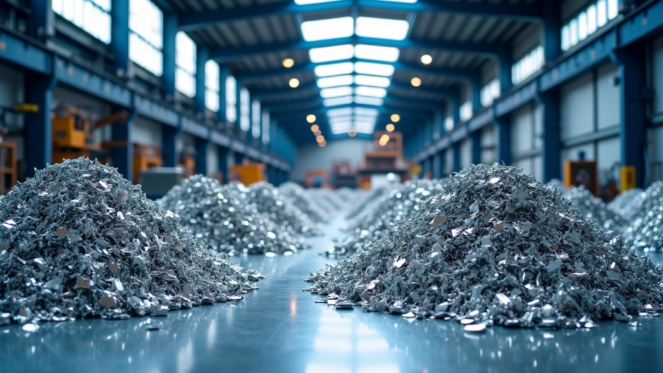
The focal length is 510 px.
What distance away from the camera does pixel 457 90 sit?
113ft

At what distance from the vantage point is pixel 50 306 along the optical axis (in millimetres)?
3482

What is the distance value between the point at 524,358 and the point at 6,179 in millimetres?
12023

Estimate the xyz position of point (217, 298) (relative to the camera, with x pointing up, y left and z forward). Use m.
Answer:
(-0.91, 0.93, 4.19)

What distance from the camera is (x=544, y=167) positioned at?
18719 mm

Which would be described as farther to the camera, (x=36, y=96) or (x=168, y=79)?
(x=168, y=79)

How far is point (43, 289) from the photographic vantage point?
3.52 m

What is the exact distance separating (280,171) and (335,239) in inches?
1489

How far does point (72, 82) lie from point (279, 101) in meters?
26.6

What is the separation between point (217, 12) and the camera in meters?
20.6

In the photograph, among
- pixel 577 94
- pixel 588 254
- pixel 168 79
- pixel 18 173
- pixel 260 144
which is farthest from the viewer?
pixel 260 144

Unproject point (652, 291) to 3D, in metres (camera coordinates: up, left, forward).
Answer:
(-0.81, -2.47, 3.96)

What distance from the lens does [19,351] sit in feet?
9.20

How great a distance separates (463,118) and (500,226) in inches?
1221

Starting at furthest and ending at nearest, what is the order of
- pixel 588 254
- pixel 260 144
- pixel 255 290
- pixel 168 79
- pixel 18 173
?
pixel 260 144
pixel 168 79
pixel 18 173
pixel 255 290
pixel 588 254

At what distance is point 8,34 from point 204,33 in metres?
14.7

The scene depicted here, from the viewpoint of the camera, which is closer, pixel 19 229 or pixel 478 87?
pixel 19 229

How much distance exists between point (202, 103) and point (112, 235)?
855 inches

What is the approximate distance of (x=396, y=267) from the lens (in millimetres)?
4012

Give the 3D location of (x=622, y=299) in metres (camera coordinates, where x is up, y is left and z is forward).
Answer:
(-0.80, -2.07, 3.67)

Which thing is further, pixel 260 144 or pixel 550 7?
pixel 260 144

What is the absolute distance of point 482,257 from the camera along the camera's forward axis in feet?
12.0

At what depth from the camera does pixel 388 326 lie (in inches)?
135
